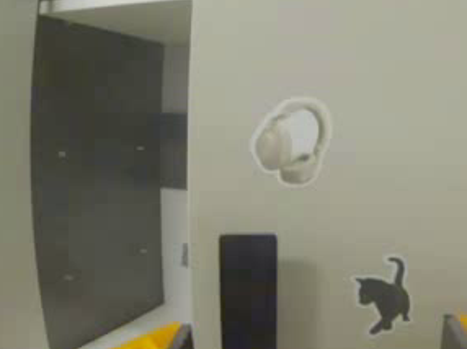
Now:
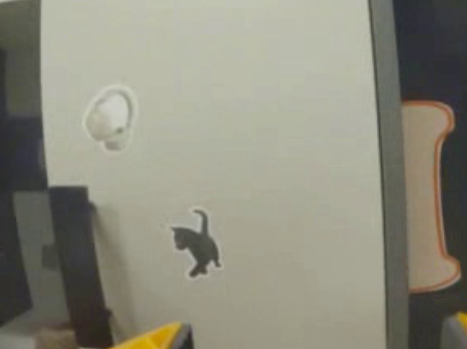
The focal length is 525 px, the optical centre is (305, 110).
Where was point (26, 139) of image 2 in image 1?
[175, 135]
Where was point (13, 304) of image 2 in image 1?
[147, 299]
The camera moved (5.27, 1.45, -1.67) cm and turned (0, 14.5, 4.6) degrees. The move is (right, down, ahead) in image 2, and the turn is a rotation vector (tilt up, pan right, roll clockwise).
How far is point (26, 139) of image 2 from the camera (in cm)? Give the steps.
Same point in image 1: (175, 135)
Lens distortion: too large to triangulate
Depth by eye ≈ 69.0 cm
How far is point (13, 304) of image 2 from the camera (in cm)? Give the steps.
Same point in image 1: (147, 299)
Lens distortion: too large to triangulate
Depth by eye ≈ 64.2 cm
